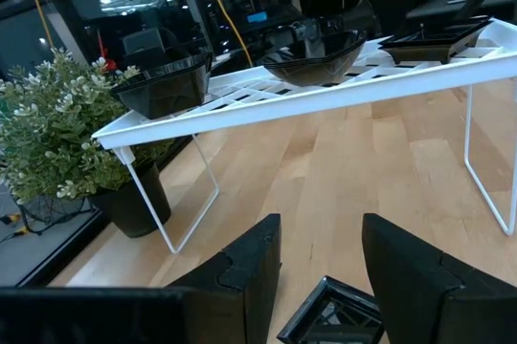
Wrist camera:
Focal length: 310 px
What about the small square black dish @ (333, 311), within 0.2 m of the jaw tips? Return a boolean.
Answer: True
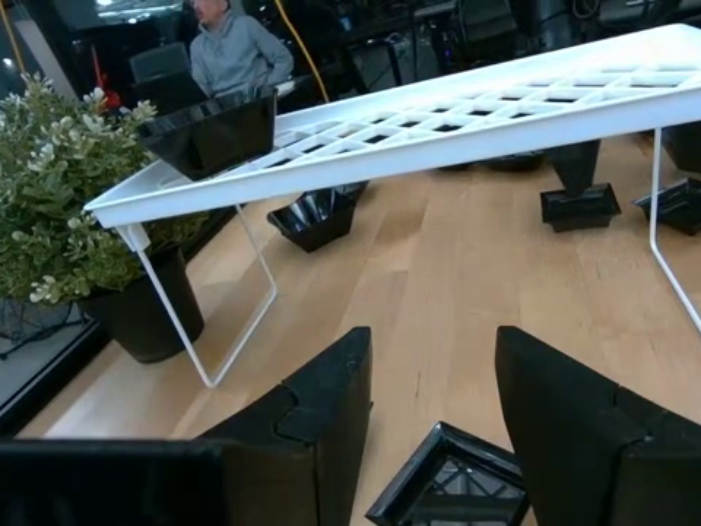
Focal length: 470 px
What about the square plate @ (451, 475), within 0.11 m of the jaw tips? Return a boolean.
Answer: False
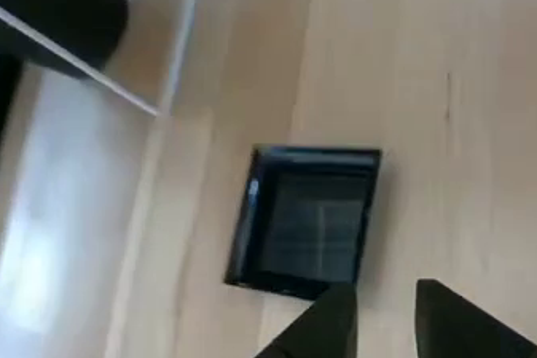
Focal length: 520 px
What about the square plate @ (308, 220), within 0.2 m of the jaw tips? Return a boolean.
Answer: True
